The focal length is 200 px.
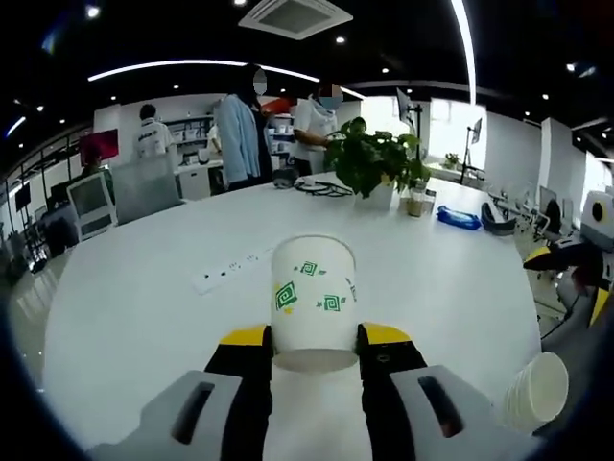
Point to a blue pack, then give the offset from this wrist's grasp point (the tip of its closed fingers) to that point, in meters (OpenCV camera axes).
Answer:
[457, 217], offset (0.513, -0.094, 0.455)

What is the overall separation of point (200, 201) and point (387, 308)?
845 millimetres

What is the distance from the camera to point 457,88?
2.91 m

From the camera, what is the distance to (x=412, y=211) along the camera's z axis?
25.88 inches

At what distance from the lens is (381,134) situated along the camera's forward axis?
1.978 feet

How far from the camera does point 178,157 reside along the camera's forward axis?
3.76 meters

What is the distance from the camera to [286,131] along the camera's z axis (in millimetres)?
5330

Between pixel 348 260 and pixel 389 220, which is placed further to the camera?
pixel 389 220

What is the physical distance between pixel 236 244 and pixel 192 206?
434 mm

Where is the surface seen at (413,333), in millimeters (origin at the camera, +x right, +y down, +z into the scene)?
(142, 145, 232)

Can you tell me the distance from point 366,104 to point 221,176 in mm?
4946

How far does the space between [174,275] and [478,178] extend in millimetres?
3562

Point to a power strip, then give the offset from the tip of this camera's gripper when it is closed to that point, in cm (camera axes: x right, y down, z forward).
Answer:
(230, 270), offset (-15.5, 2.8, 24.3)

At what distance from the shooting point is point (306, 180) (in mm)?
1087

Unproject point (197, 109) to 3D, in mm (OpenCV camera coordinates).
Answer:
(-2809, -2958, 3726)

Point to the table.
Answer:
(144, 307)

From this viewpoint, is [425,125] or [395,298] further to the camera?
[425,125]

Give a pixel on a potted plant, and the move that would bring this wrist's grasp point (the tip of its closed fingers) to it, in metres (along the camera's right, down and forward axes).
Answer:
(373, 163), offset (0.194, -0.255, 0.460)

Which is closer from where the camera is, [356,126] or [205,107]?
[356,126]

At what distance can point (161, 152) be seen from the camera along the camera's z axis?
153.2 cm

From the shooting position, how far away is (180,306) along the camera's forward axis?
0.27 m
